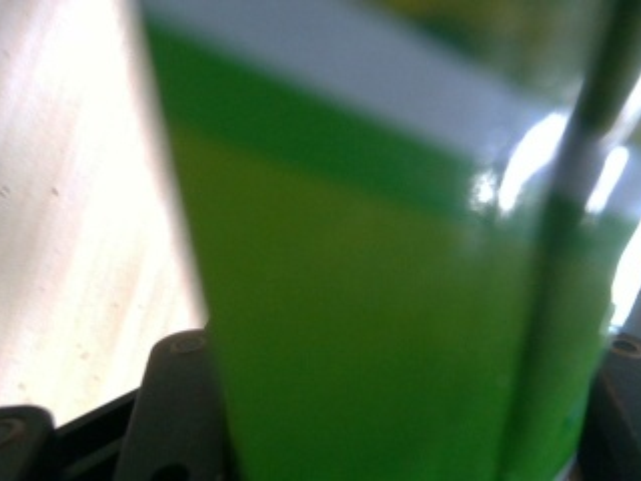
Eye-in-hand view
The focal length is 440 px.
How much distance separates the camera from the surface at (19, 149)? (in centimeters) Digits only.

16.1

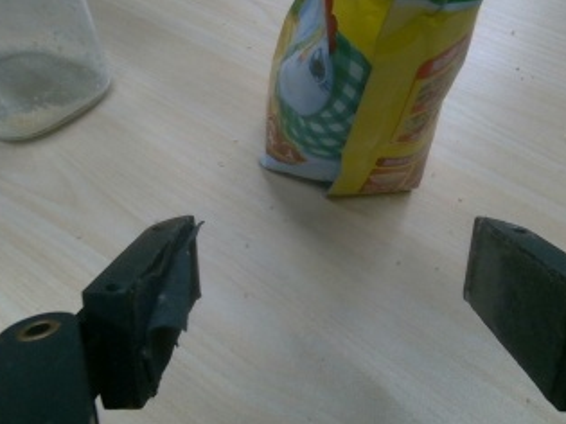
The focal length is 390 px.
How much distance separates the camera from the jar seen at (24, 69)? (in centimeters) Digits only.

17.4

